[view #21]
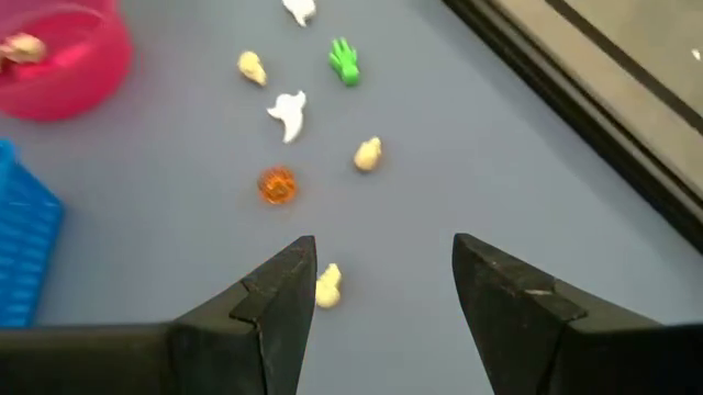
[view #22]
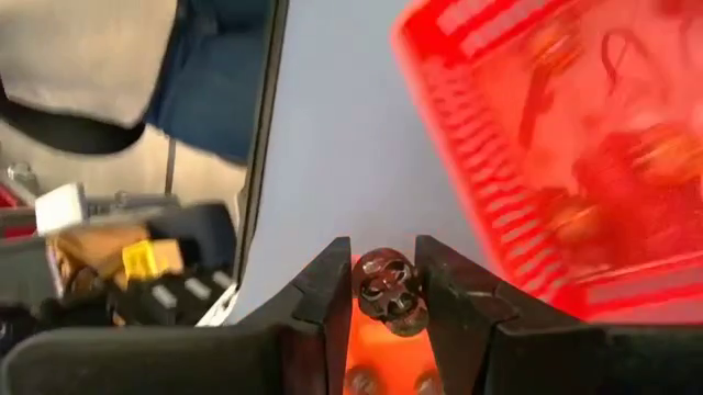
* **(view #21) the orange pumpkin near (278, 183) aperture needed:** 2.4 cm
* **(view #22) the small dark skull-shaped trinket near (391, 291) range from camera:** 9.1 cm
